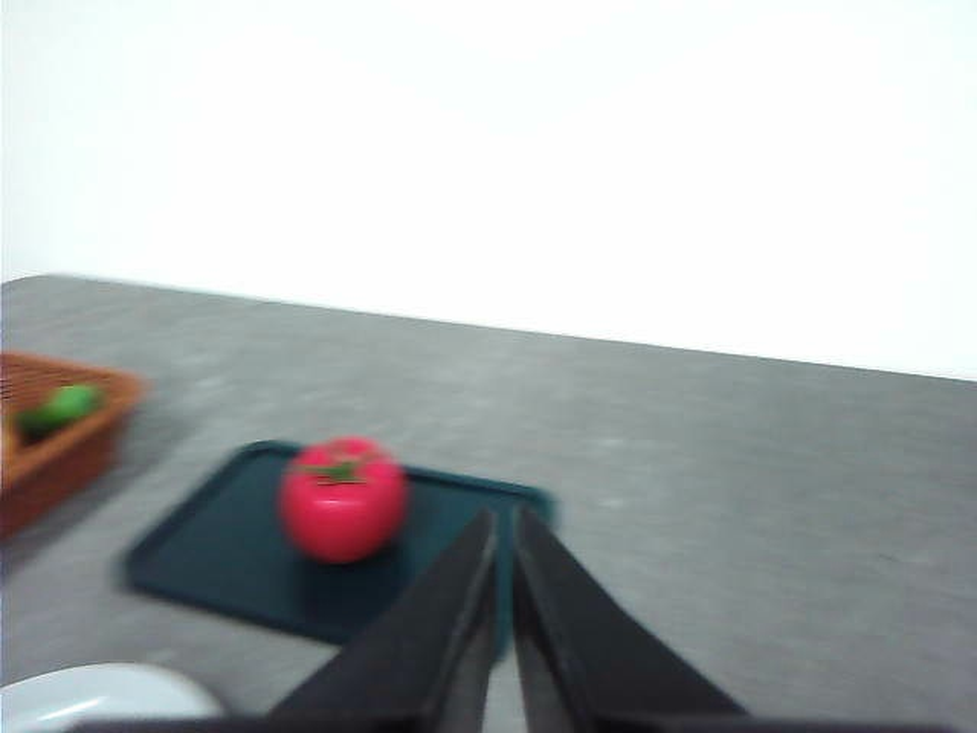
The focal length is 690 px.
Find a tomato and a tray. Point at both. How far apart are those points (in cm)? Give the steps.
Tomato: at (342, 498), depth ≈ 42.8 cm
Tray: at (216, 559), depth ≈ 46.1 cm
Offset across the image ≈ 10.3 cm
Depth offset = 46.1 − 42.8 = 3.3 cm
Straight-line distance = √(offset across the image² + depth offset²) = √(10.3² + 3.3²) = 10.8 cm
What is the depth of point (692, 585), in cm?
44.6
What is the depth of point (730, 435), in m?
0.594
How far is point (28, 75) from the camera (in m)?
0.795
